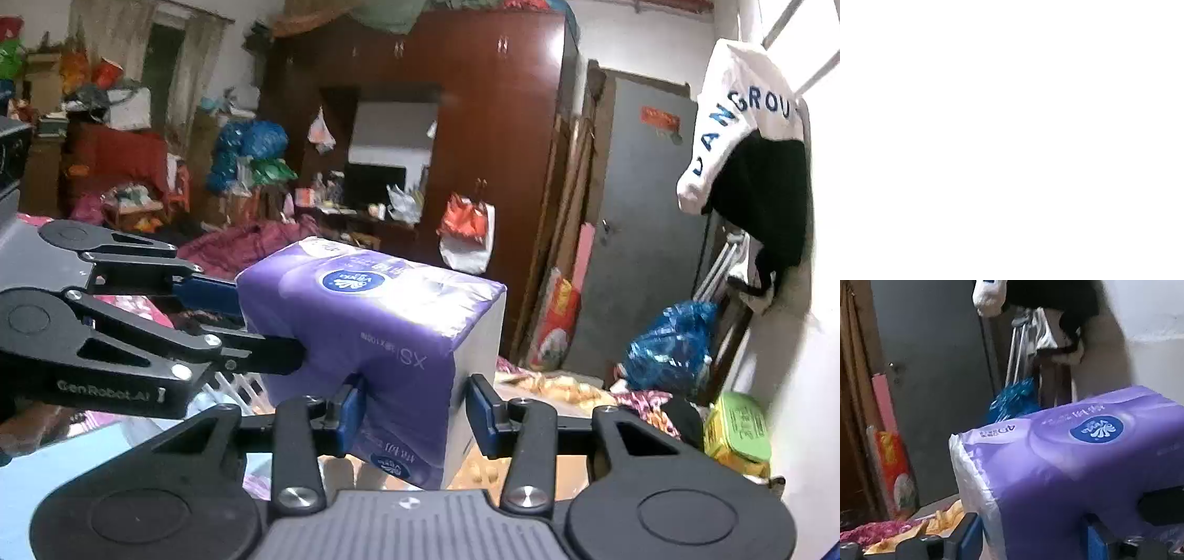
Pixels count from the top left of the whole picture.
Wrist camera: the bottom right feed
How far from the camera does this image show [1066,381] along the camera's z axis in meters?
1.626

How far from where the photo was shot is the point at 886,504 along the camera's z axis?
7.745ft

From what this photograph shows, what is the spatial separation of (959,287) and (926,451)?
118.5 centimetres

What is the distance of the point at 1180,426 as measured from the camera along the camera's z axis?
0.165 m

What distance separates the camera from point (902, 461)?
7.976 feet

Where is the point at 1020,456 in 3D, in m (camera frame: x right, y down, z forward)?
(0.004, 0.016, 0.162)

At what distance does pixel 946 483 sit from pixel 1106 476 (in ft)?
8.380

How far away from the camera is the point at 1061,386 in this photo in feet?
5.368

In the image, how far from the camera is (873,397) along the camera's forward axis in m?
2.470

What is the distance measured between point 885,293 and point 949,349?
612 mm

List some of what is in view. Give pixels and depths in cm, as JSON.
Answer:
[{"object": "grey door", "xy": [930, 360], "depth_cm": 253.3}]

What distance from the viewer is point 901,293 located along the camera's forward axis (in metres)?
2.389

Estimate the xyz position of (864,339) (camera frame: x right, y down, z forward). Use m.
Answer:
(-1.038, -0.566, 2.437)

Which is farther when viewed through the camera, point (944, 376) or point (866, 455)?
point (944, 376)

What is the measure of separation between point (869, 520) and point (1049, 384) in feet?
4.583

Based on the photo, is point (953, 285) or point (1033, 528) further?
point (953, 285)

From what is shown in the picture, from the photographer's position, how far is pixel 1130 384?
126.4 centimetres

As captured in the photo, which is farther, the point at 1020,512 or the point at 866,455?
the point at 866,455
